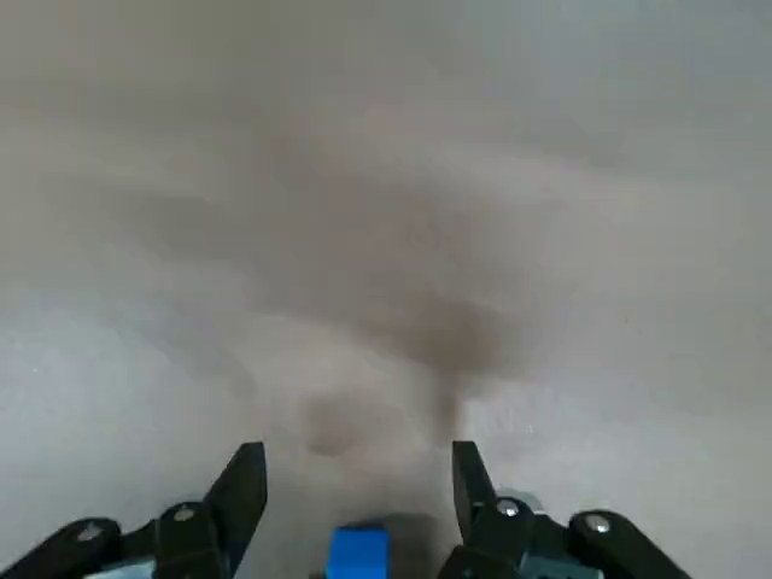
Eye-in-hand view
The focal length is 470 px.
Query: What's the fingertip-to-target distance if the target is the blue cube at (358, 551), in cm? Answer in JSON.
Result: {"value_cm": 3.2}
